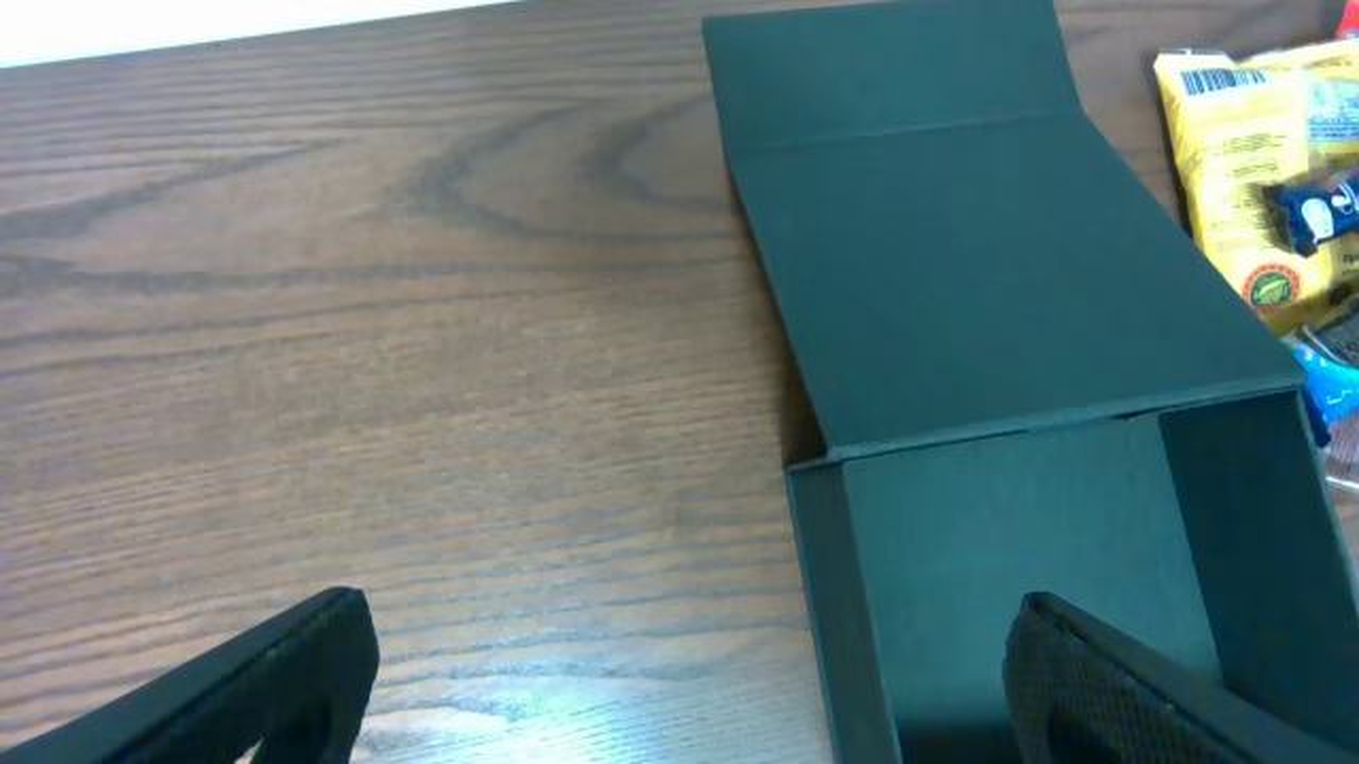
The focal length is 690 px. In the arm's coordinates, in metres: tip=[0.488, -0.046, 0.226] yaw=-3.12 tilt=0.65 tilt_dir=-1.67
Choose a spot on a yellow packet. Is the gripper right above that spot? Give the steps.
Yellow packet: at (1262, 113)
Spot straight below the gripper: (637, 547)
Error right in the picture ≈ 0.319 m
Error up in the picture ≈ 0.222 m
Picture right, in the arm's axes = (cos(yaw), sin(yaw)) = (cos(-3.12), sin(-3.12)) = (-1.000, -0.022)
Picture up, in the arm's axes = (-sin(yaw), cos(yaw)) = (0.022, -1.000)
Move = error right · picture right + error up · picture up = 0.319 · (-1.000, -0.022) + 0.222 · (0.022, -1.000) = (-0.314, -0.229) m
New position = tip + move = (0.488, -0.046) + (-0.314, -0.229) = (0.174, -0.275) m
Distance to move = √((-0.314)² + (-0.229)²) = 0.389 m
Lined up (within 0.02 m)? 0.389 ≥ 0.02, so no
